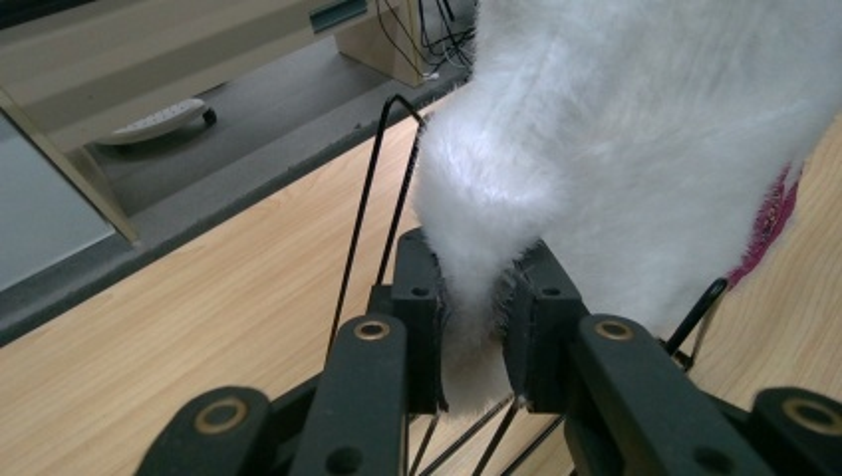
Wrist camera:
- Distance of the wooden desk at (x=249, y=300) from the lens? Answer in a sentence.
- The distance from the camera to the wooden desk at (x=249, y=300) comes out to 0.357 metres.
